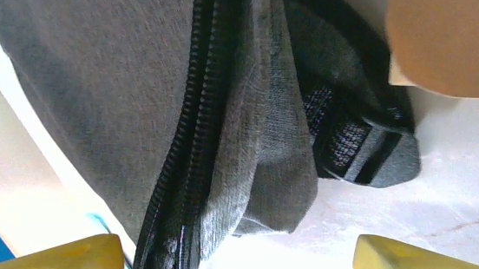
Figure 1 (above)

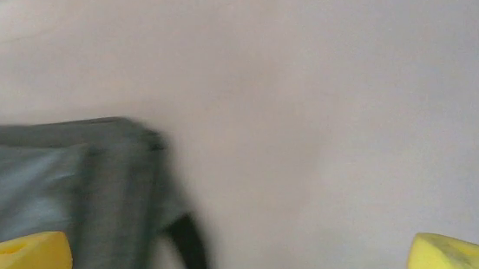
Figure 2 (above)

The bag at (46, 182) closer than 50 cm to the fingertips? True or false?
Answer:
True
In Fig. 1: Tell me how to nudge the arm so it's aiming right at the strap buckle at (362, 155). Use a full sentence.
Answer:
Depth aside, aligning with the strap buckle at (362, 155) needs a move of 4.5 cm to the right and 0.8 cm up.
